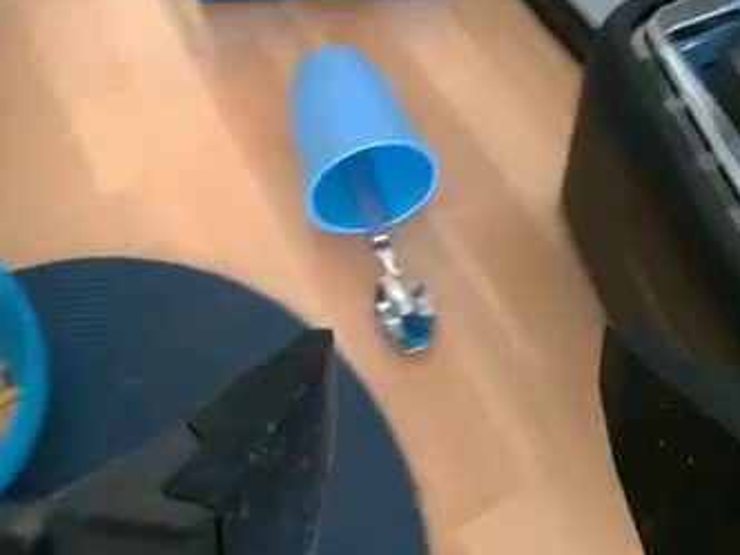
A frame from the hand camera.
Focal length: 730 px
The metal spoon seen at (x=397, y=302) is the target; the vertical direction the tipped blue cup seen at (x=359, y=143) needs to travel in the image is down.
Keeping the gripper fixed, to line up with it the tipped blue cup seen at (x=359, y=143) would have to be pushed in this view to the right.
